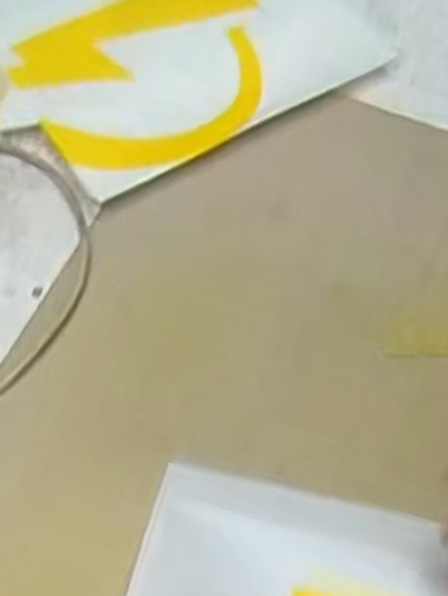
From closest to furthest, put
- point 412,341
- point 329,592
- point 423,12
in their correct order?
point 329,592
point 412,341
point 423,12

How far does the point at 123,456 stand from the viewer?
39.7 centimetres

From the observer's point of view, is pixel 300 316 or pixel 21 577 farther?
pixel 300 316

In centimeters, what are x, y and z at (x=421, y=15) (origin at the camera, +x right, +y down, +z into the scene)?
(10.8, -15.4, 52.3)

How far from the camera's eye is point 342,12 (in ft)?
1.72

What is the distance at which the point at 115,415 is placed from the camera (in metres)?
0.40

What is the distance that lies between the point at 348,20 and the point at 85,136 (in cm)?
16.4

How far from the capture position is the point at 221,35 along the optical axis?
19.54 inches

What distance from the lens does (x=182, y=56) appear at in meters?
0.49

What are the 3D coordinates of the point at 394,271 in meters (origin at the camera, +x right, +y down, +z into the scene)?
(0.080, -0.012, 0.447)

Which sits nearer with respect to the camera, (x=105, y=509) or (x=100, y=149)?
(x=105, y=509)

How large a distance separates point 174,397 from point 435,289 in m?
0.13

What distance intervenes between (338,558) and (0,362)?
16.7cm

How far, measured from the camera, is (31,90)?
1.567 feet

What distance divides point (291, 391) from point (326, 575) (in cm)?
8.0

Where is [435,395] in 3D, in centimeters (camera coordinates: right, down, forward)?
(9.1, 4.2, 41.1)

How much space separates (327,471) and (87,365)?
111mm

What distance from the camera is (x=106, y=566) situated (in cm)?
37.6

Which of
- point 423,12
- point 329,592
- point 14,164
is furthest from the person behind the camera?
point 423,12

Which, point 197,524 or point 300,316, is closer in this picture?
point 197,524

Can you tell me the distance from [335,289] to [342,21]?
0.559 ft

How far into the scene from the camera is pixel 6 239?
45.3 centimetres

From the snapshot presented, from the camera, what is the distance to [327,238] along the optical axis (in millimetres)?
450
